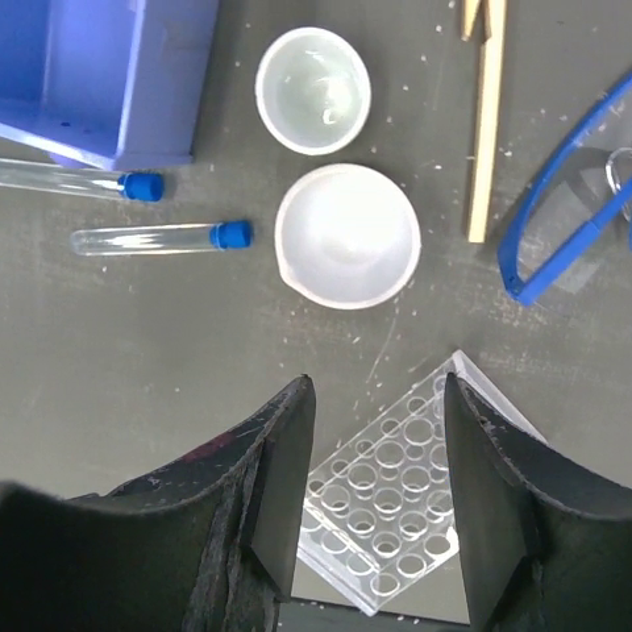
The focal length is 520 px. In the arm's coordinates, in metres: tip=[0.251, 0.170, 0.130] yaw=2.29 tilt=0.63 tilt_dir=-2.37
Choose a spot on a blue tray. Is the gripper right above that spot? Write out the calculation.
Blue tray: pixel (92, 82)
Going straight down, the gripper lands at: (391, 303)
Offset right in the image ≈ -0.137 m
Offset up in the image ≈ 0.104 m
Image right, in the arm's axes = (cos(yaw), sin(yaw)) = (cos(2.29), sin(2.29)) = (-0.659, 0.752)
Image up, in the arm's axes = (-sin(yaw), cos(yaw)) = (-0.752, -0.659)
Move = offset right × image right + offset up × image up = -0.137 × (-0.659, 0.752) + 0.104 × (-0.752, -0.659) = (0.012, -0.172) m
Goal = tip + move = (0.251, 0.170) + (0.012, -0.172) = (0.263, -0.002) m
Length of the move = √(0.012² + (-0.172)²) = 0.172 m
Lined up (within 0.02 m)? 0.172 ≥ 0.02, so no
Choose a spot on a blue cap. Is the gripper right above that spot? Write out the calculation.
Blue cap: pixel (145, 187)
Going straight down, the gripper lands at: (391, 303)
Offset right in the image ≈ -0.114 m
Offset up in the image ≈ 0.058 m
Image right, in the arm's axes = (cos(yaw), sin(yaw)) = (cos(2.29), sin(2.29)) = (-0.659, 0.752)
Image up, in the arm's axes = (-sin(yaw), cos(yaw)) = (-0.752, -0.659)
Move = offset right × image right + offset up × image up = -0.114 × (-0.659, 0.752) + 0.058 × (-0.752, -0.659) = (0.032, -0.124) m
Goal = tip + move = (0.251, 0.170) + (0.032, -0.124) = (0.283, 0.046) m
Length of the move = √(0.032² + (-0.124)²) = 0.128 m
Lined up (within 0.02 m)? 0.128 ≥ 0.02, so no
